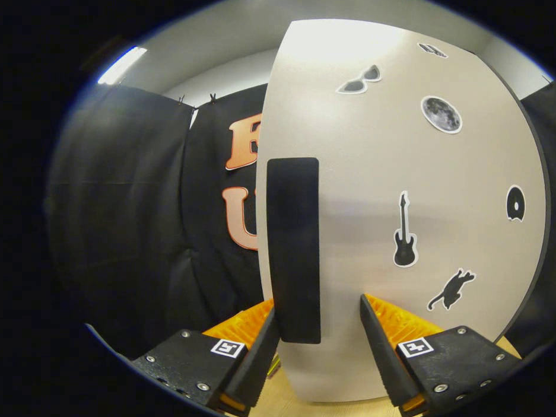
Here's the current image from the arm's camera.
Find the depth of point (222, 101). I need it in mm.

~919 millimeters.

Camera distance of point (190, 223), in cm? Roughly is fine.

~90 centimeters.

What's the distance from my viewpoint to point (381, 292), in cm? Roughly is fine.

~12 centimeters.

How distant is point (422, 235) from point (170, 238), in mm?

~978 millimeters.

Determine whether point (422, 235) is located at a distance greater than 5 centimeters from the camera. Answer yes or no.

Yes.

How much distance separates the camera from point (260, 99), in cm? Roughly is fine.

~82 centimeters.

